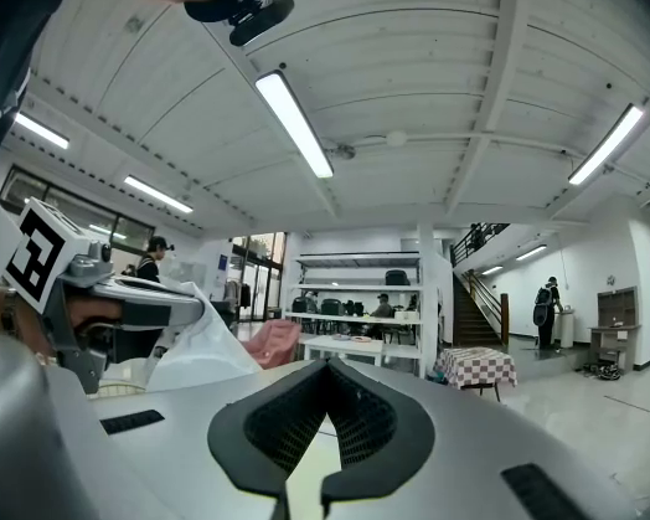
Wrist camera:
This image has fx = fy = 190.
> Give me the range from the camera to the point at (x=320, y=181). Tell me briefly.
Maybe 2.45 meters.
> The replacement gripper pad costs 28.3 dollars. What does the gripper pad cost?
The replacement gripper pad costs 28.3 dollars.
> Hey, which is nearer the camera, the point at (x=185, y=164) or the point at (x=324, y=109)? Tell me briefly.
the point at (x=324, y=109)
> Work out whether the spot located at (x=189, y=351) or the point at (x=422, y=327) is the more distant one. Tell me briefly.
The point at (x=422, y=327), I'd say.
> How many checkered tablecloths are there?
There is one checkered tablecloth.
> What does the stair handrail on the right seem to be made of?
Brown wood
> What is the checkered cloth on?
A table
